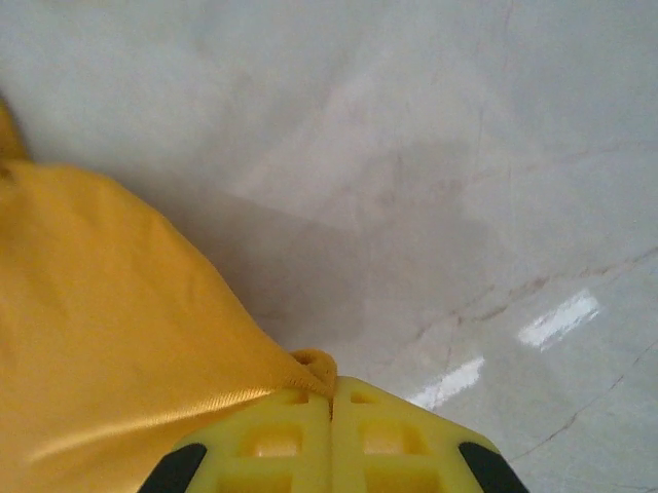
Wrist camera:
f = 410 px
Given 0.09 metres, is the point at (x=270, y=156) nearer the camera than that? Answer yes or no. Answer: no
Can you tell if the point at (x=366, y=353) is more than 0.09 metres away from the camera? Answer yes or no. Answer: yes
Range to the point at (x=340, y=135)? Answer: Around 0.163 metres.
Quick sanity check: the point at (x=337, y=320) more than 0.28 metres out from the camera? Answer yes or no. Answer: no
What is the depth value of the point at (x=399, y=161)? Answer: 0.159 metres or so.
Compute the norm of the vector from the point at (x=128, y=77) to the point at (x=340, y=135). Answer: Just about 0.101 metres.
